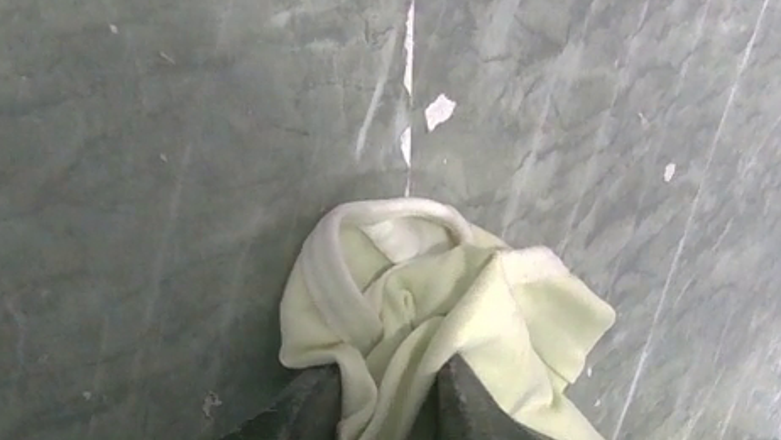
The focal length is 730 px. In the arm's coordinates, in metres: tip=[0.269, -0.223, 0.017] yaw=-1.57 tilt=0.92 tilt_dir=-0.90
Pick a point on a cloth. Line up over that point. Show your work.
Cloth: pixel (411, 291)
Where the gripper would land: (387, 361)
Offset right in the image ≈ 0.005 m
Offset up in the image ≈ 0.014 m
Image right, in the arm's axes = (cos(yaw), sin(yaw)) = (cos(-1.57), sin(-1.57)) = (0.001, -1.000)
Image up, in the arm's axes = (-sin(yaw), cos(yaw)) = (1.000, 0.001)
Move = offset right · image right + offset up · image up = 0.005 · (0.001, -1.000) + 0.014 · (1.000, 0.001) = (0.014, -0.005) m
Goal = tip + move = (0.269, -0.223) + (0.014, -0.005) = (0.283, -0.228) m
Length of the move = √(0.014² + (-0.005)²) = 0.015 m
Lined up before the move (within 0.02 m)? 0.015 < 0.02, so yes
